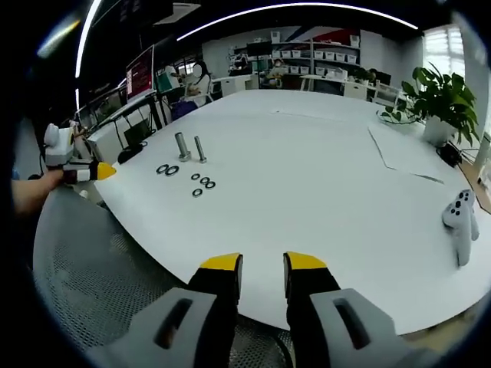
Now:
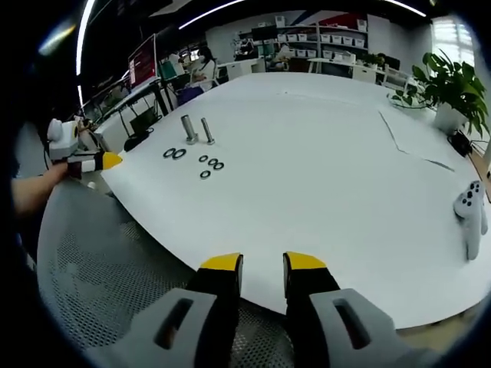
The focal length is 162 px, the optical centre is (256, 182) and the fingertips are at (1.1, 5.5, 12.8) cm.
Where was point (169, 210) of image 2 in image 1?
[162, 225]
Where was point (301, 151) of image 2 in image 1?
[291, 170]
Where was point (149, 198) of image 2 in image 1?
[142, 212]
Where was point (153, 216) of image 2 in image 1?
[145, 230]
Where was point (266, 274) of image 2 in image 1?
[264, 281]
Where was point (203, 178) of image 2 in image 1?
[195, 196]
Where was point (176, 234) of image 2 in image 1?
[167, 248]
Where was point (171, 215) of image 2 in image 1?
[163, 229]
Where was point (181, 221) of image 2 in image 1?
[173, 236]
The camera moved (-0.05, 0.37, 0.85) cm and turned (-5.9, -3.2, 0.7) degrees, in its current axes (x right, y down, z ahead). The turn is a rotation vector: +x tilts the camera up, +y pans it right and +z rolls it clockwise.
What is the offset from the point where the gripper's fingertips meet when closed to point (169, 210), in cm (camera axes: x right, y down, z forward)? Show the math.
In image 1: (162, 225)
Lens distortion: too large to triangulate
Depth by eye: about 21.8 cm
Right of the camera: about -13.1 cm
Down from the camera: about 4.2 cm
From the fingertips = (right, down, depth) - fingertips = (-13.1, 4.2, 21.8) - (1.1, 5.5, 12.8) = (-14.2, -1.3, 9.0) cm
Between the fingers? no
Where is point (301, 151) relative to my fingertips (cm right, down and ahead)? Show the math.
In image 1: (291, 170)
Lens distortion: small
Corrected for the turn = (291, 170) rotated by (5.9, 3.2, -0.7) degrees = (301, 152)
Disparity in y = 152 - 151 = 1 px, too small to triangulate
Depth by eye: about 26.9 cm
Right of the camera: about 7.9 cm
Down from the camera: about -5.4 cm
From the fingertips = (right, down, depth) - fingertips = (7.9, -5.4, 26.9) - (1.1, 5.5, 12.8) = (6.8, -10.9, 14.1) cm
Between the fingers? no
